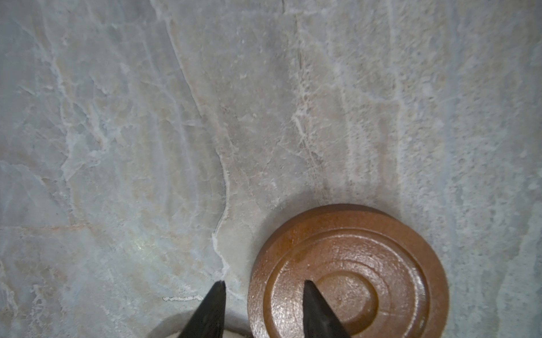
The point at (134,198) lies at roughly 11.4 centimeters from the camera.
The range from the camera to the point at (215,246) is 11.6 centimeters.
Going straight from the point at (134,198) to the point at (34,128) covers 7.1 centimeters.
